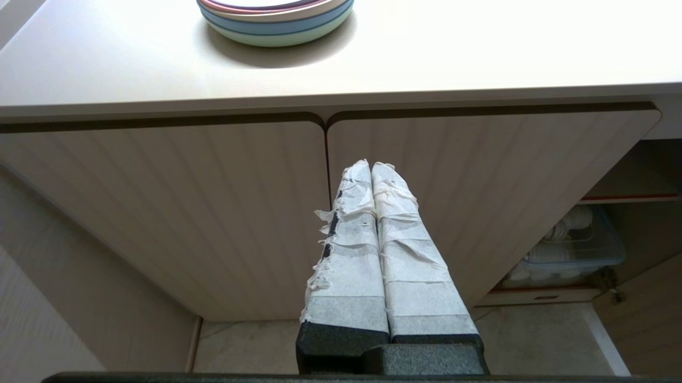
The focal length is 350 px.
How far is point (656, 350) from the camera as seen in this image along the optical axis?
0.890 meters

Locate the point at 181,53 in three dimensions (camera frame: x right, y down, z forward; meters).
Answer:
(-0.194, -0.171, 0.423)

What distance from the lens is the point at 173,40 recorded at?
17.22 inches

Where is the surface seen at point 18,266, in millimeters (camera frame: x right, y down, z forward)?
(-493, 111, 532)

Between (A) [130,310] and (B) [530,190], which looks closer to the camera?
(B) [530,190]

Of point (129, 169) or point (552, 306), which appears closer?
point (129, 169)

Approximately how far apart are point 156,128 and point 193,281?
505 millimetres

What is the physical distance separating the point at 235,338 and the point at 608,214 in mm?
1176

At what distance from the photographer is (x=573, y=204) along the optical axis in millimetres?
572

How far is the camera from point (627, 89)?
0.383m

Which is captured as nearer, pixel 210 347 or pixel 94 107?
pixel 94 107

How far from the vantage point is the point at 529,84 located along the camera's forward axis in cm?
38.0

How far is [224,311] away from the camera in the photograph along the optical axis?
1007mm

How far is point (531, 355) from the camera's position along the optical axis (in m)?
1.062

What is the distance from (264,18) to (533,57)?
314 millimetres

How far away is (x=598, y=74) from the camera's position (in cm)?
39.0

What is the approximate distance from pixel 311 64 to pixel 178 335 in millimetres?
911

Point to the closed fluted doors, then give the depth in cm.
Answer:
[212,213], 56.2 cm
